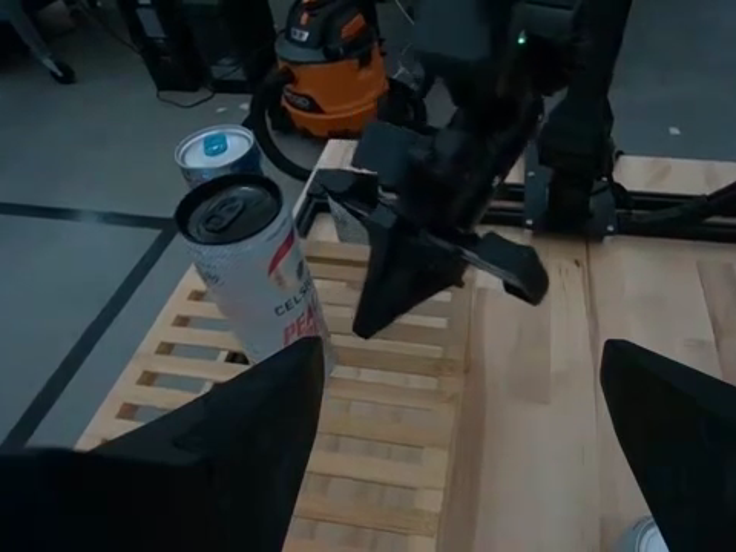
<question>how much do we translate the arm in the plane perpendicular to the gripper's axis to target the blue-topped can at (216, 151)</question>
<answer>15.0 centimeters left; 2.5 centimeters up</answer>
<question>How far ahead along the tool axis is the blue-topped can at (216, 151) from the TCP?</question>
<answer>23.6 centimeters</answer>
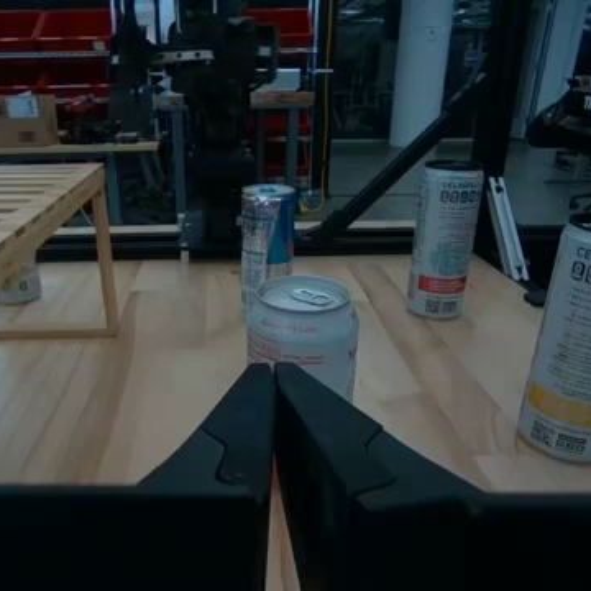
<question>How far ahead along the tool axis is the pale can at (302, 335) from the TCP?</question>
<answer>16.5 centimeters</answer>
